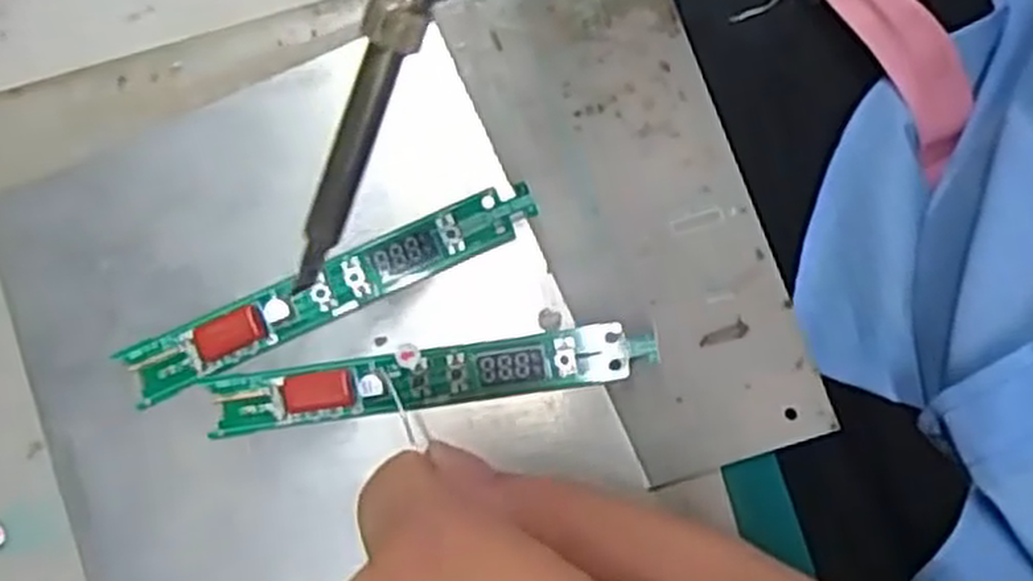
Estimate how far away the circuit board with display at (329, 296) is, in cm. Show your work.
Opposite edges: (137, 376), (529, 196)
Physical size ≈ 10.8 cm
Apparent size = √((529 - 137)² + (376 - 196)²) = 431 px
Focal length ≈ 960 px
Distance = focal length × physical size / apparent size = 960 × 10.8 / 431 = 24.1 cm
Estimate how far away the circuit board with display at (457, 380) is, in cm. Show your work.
Opposite edges: (220, 406), (657, 345)
Physical size ≈ 10.7 cm
Apparent size = √((657 - 220)² + (406 - 345)²) = 441 px
Distance = focal length × physical size / apparent size = 960 × 10.7 / 441 = 23.3 cm
